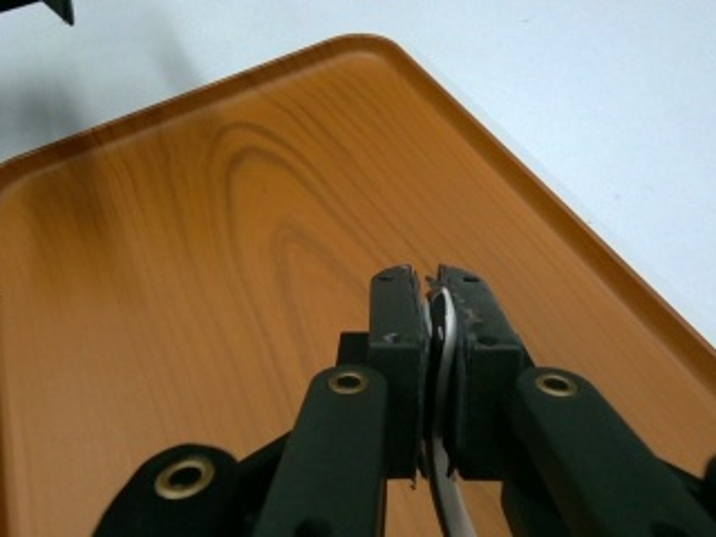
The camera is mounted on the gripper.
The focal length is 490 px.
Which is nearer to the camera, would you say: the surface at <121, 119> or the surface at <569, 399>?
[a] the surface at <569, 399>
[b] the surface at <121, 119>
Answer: [a] the surface at <569, 399>
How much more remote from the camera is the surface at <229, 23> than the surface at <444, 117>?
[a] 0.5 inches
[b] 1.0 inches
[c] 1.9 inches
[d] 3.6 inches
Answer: [d] 3.6 inches
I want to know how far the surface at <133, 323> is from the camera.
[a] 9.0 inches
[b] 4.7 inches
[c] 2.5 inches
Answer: [a] 9.0 inches
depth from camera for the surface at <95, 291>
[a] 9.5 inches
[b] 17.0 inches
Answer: [a] 9.5 inches
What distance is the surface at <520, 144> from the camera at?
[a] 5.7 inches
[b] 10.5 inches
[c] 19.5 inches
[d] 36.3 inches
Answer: [b] 10.5 inches
